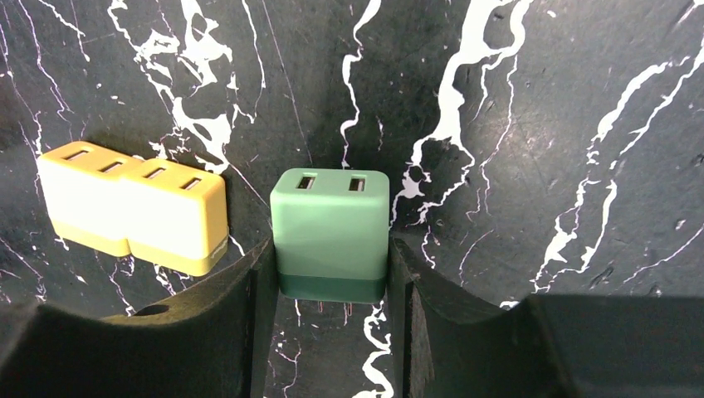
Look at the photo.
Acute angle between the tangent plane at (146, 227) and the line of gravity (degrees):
86
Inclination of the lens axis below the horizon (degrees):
55
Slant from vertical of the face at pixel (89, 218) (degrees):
86
